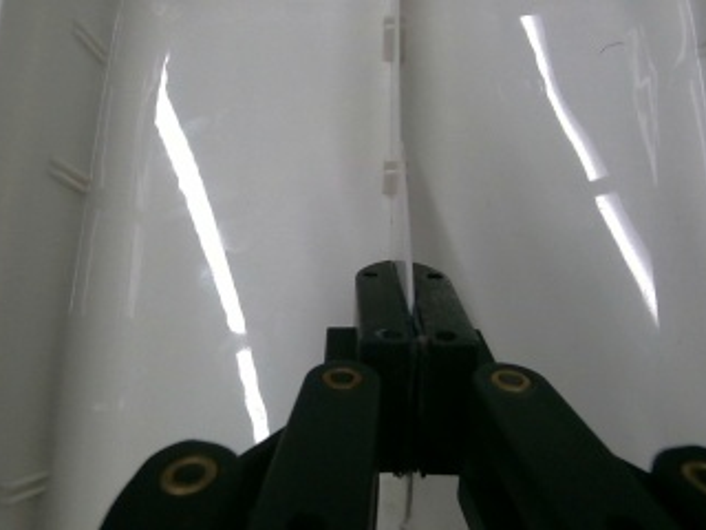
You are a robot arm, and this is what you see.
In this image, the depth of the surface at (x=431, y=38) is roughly 187 mm.
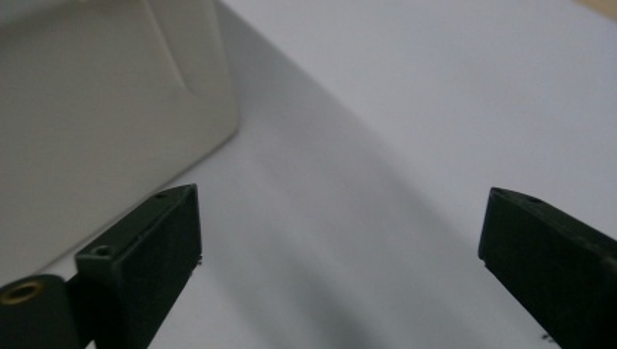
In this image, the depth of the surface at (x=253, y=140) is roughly 201 mm.
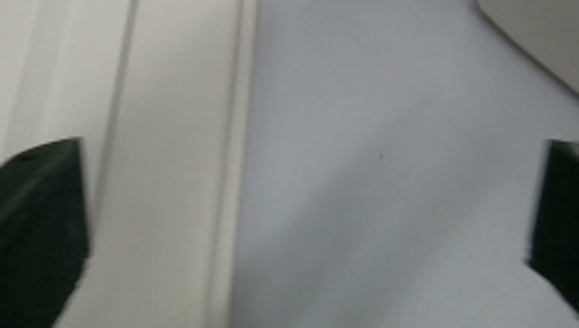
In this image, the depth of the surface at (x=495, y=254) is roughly 185 mm.
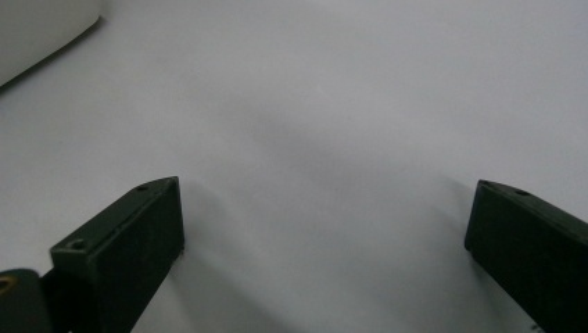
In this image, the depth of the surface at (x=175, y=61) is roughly 132 mm.
